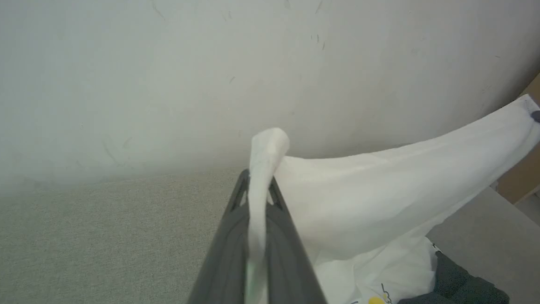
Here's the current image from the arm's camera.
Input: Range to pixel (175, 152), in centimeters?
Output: It's 50.0 cm away.
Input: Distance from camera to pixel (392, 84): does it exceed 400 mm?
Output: yes
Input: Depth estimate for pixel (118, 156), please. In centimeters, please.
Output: The depth is 46.3 cm.
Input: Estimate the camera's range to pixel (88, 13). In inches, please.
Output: Pixel (88, 13) sits about 11.4 in away.
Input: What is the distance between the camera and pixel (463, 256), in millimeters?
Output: Roughly 346 mm from the viewpoint.
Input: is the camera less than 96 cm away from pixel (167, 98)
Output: yes
